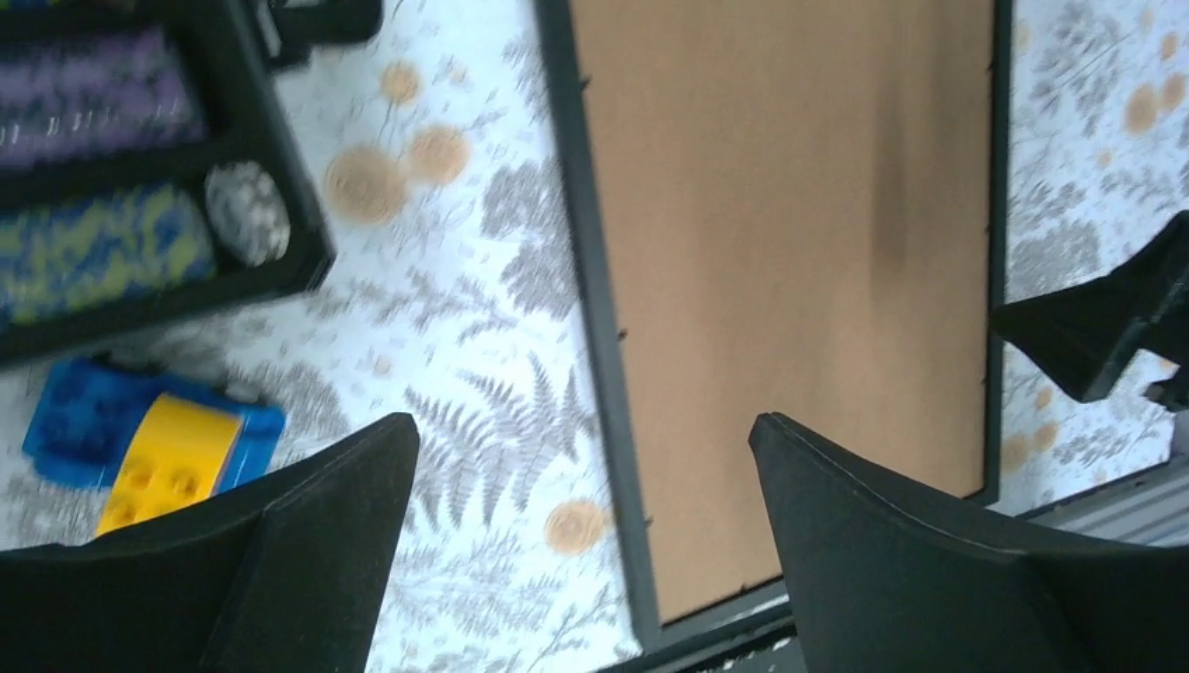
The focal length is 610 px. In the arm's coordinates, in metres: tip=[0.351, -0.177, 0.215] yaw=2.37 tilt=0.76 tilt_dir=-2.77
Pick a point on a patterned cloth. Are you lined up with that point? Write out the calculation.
Patterned cloth: pixel (435, 332)
Going straight down, the gripper lands at: (459, 312)
Error right in the image: about -0.014 m
Error up in the image: about -0.010 m
Image right, in the arm's axes = (cos(yaw), sin(yaw)) = (cos(2.37), sin(2.37)) = (-0.717, 0.697)
Image up, in the arm's axes = (-sin(yaw), cos(yaw)) = (-0.697, -0.717)
Move = error right * image right + error up * image up = -0.014 * (-0.717, 0.697) + (-0.010) * (-0.697, -0.717) = (0.017, -0.003) m
Goal = tip + move = (0.351, -0.177) + (0.017, -0.003) = (0.368, -0.180) m
Length of the move = sqrt(0.017^2 + (-0.003)^2) = 0.017 m
Lined up (within 0.02 m)? 0.017 < 0.02, so yes
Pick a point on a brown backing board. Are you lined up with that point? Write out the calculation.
Brown backing board: pixel (790, 118)
Going straight down, the gripper lands at: (459, 312)
Error right in the image: about 0.211 m
Error up in the image: about 0.114 m
Image right, in the arm's axes = (cos(yaw), sin(yaw)) = (cos(2.37), sin(2.37)) = (-0.717, 0.697)
Image up, in the arm's axes = (-sin(yaw), cos(yaw)) = (-0.697, -0.717)
Move = error right * image right + error up * image up = 0.211 * (-0.717, 0.697) + 0.114 * (-0.697, -0.717) = (-0.231, 0.065) m
Goal = tip + move = (0.351, -0.177) + (-0.231, 0.065) = (0.120, -0.112) m
Length of the move = sqrt((-0.231)^2 + 0.065^2) = 0.240 m
Lined up (within 0.02 m)? 0.240 >= 0.02, so no
